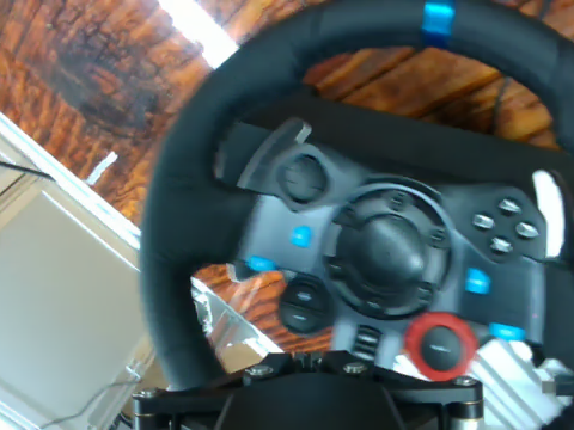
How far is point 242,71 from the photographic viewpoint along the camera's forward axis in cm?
29.2

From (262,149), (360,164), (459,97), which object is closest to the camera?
(360,164)

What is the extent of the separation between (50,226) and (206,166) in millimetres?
2019

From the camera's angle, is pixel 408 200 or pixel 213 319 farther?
pixel 213 319

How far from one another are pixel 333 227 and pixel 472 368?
1.251 feet

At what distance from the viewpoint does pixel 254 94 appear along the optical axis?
0.972ft

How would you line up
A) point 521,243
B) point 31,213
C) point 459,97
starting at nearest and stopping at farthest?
point 521,243
point 459,97
point 31,213

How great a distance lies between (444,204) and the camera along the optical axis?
0.28 meters

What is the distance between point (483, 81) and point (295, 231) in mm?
182

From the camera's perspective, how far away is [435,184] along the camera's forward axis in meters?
0.28

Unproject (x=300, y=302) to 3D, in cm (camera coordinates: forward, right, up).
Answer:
(29.0, 0.7, -4.7)

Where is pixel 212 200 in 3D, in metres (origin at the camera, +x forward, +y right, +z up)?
(0.298, -0.041, 0.008)

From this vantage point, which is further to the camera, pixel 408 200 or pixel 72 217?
pixel 72 217

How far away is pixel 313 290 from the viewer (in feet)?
0.95

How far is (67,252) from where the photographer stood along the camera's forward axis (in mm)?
2130

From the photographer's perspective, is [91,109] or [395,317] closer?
[395,317]

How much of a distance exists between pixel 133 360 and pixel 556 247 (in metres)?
2.08

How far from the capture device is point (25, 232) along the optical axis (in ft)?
6.77

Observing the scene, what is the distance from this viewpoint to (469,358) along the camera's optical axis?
0.26m

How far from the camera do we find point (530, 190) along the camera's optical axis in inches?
10.85

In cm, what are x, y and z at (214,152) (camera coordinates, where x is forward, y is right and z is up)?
(30.5, -4.0, 3.5)

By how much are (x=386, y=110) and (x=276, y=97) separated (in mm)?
141

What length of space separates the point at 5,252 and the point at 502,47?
207.6 cm
